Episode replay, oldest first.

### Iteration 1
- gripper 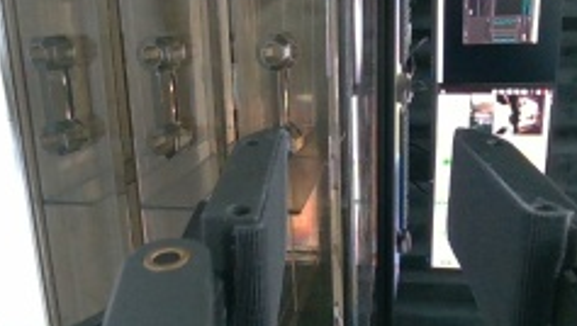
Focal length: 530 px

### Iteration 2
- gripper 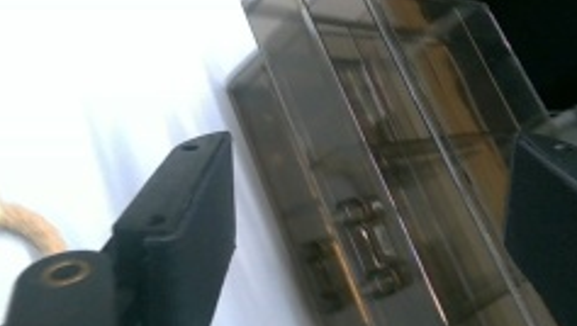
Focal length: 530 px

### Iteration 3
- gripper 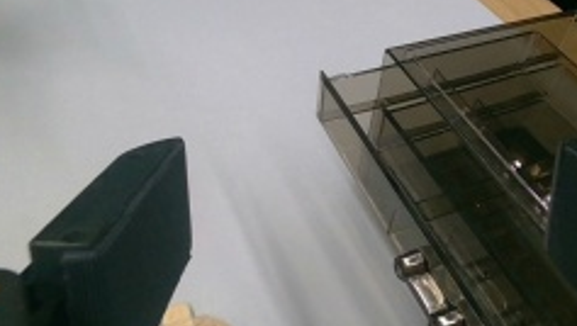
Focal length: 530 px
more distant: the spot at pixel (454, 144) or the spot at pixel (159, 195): spot at pixel (454, 144)
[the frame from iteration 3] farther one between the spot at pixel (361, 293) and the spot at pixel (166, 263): spot at pixel (361, 293)
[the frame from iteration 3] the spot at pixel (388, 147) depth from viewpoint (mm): 291
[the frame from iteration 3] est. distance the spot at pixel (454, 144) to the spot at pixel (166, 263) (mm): 177
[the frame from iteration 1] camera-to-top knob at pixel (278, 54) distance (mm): 137
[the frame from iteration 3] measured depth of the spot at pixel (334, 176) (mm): 341
